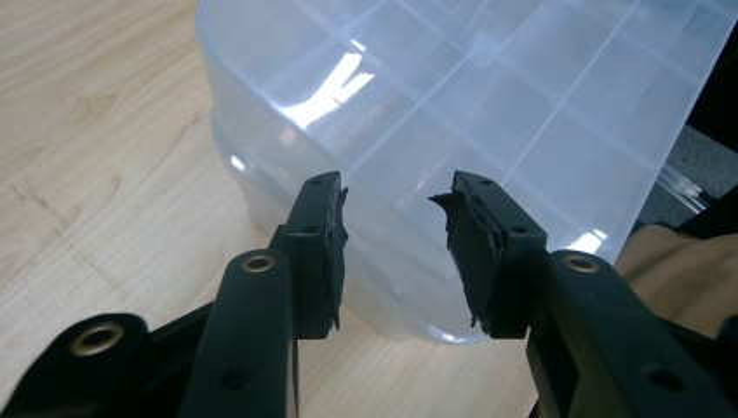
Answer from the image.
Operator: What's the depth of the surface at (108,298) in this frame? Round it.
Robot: around 26 cm
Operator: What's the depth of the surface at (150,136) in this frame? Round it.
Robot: around 31 cm
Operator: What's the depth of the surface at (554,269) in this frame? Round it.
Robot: around 7 cm
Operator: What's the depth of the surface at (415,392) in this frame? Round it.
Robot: around 27 cm
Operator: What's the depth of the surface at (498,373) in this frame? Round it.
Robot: around 29 cm
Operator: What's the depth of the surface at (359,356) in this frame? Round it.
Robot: around 28 cm
